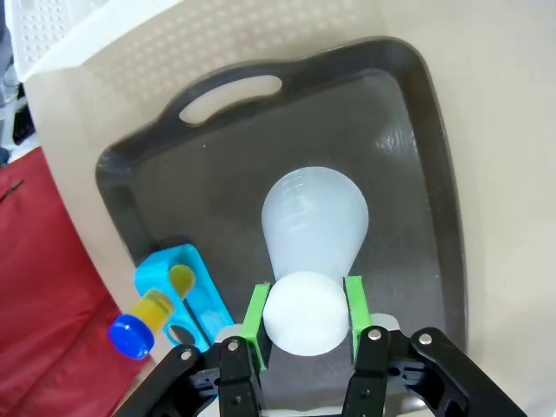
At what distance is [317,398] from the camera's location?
34.7 centimetres

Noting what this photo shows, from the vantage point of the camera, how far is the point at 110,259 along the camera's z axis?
322 mm

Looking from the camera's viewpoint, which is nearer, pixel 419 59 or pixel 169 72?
pixel 419 59

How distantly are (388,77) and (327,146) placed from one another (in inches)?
2.82

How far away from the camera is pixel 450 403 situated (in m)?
0.076

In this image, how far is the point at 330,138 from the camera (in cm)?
23.6

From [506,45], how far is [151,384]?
1.036ft

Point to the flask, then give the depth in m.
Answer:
[314,221], 0.180 m

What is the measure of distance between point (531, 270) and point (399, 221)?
0.556 ft

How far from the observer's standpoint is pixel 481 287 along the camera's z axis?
0.264 m

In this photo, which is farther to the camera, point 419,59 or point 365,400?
point 419,59

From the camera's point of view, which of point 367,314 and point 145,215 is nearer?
point 367,314

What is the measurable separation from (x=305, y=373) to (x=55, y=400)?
1.050ft

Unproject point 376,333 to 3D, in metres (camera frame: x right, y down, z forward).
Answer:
(0.034, 0.042, 0.103)

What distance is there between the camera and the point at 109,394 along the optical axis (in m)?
0.346

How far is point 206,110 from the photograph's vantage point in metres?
0.240

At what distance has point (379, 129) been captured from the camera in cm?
22.7

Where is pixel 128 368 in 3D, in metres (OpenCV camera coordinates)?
(-0.223, 0.228, 0.388)
